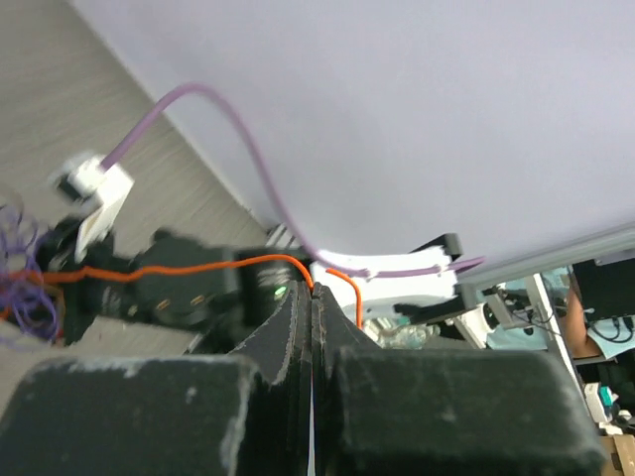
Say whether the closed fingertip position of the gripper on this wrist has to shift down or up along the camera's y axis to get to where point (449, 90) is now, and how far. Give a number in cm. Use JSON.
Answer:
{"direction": "up", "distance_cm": 25.0}

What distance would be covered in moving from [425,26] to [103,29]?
1.908 ft

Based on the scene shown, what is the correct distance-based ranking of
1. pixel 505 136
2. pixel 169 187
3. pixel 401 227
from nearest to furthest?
pixel 505 136
pixel 169 187
pixel 401 227

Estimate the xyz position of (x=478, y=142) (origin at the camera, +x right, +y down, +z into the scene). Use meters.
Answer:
(0.262, -0.160, 0.633)

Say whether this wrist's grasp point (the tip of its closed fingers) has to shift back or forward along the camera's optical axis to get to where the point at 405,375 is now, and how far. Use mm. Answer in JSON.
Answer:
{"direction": "back", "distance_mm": 116}

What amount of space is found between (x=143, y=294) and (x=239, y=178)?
588 millimetres

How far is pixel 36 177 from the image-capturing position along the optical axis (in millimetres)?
550

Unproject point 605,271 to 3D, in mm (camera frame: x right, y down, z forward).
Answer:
(610, 66, 818)

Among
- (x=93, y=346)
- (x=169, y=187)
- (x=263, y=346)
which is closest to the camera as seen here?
(x=263, y=346)

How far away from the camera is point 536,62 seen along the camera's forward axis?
541 millimetres

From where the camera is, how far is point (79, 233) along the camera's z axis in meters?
0.30

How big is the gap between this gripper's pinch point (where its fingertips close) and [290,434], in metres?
0.09

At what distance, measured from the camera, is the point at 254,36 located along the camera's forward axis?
0.66 meters

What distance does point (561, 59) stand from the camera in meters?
0.53

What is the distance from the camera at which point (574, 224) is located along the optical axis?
65.9 cm

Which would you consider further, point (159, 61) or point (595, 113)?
point (159, 61)

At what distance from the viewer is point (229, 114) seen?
2.464 feet

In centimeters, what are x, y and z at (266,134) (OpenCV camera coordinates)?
(-10.2, -20.6, 76.0)

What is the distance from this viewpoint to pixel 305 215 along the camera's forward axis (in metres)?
0.86

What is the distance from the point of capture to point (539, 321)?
0.94m

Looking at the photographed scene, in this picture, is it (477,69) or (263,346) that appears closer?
(263,346)

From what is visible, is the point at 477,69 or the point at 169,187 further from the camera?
the point at 169,187

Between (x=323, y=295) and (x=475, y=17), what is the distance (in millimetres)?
567

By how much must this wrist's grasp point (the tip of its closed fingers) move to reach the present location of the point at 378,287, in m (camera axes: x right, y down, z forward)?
(0.065, 0.030, 0.253)

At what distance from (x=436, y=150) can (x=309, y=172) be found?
9.81 inches

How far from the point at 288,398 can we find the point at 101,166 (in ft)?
1.04

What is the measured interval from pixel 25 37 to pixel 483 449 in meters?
0.82
